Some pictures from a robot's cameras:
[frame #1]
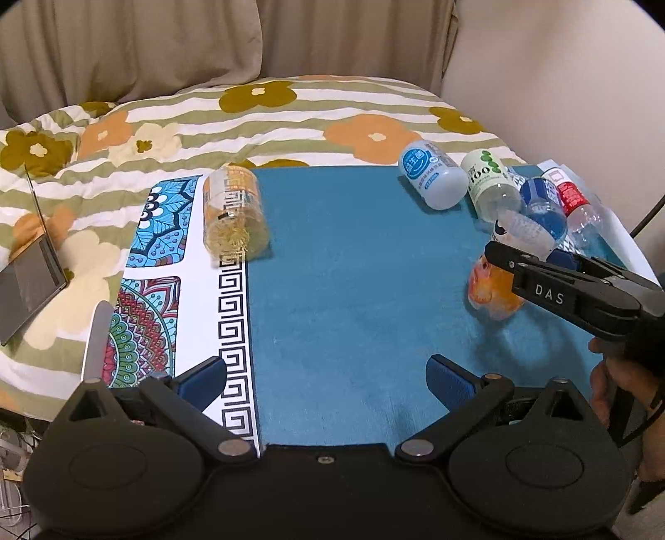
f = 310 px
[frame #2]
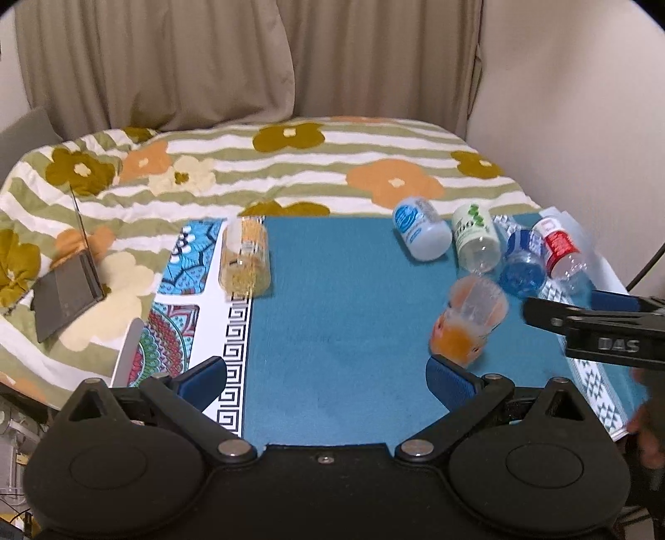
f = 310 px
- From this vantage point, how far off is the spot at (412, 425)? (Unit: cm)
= 26.6
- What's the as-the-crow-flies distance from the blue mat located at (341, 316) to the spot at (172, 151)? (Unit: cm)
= 104.4
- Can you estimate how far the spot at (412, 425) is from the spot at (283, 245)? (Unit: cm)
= 28.3
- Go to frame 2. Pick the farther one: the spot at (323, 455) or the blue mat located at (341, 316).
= blue mat located at (341, 316)
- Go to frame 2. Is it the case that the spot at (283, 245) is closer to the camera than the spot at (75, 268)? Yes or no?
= Yes
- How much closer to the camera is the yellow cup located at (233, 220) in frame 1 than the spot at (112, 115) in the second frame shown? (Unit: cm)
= 81.0
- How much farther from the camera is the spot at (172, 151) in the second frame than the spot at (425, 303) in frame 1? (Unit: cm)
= 72.2
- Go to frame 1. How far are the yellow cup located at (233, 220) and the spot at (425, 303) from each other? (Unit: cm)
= 18.5
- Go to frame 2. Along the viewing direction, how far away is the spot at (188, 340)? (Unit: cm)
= 31.8
